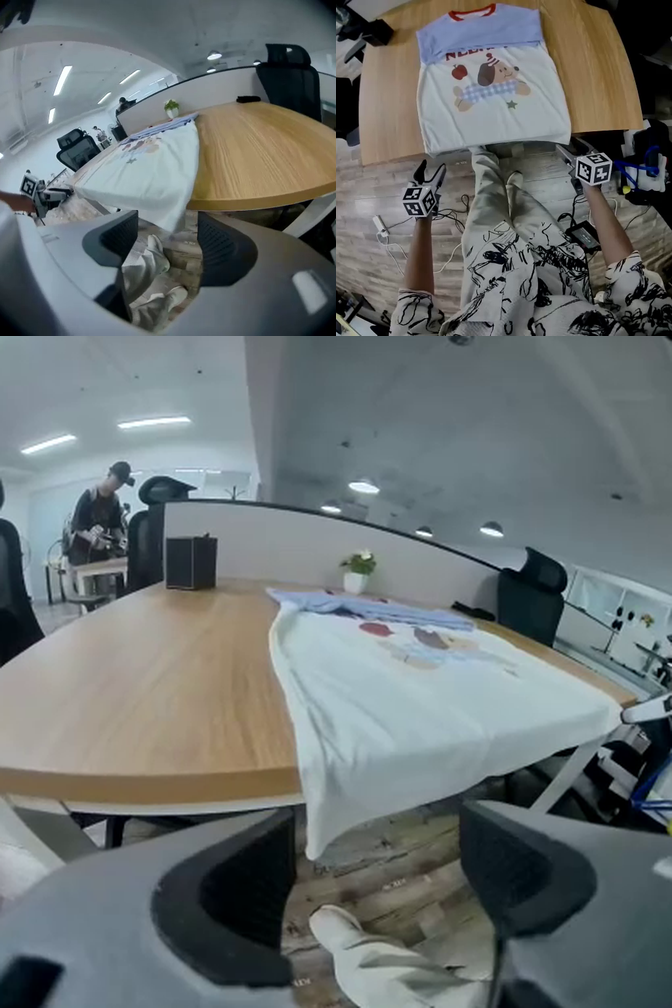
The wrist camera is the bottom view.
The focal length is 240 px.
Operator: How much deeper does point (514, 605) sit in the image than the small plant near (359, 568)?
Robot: Close to 0.188 metres.
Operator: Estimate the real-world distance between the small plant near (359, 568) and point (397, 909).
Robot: 1.093 metres
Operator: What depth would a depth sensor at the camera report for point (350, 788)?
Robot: The depth is 0.135 metres.
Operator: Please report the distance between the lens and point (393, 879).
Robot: It's roughly 0.627 metres from the lens.
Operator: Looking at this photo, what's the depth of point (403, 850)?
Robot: Close to 0.727 metres.
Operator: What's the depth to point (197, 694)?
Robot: 0.173 metres or so.
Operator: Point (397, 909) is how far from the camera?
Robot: 0.538 metres, roughly.
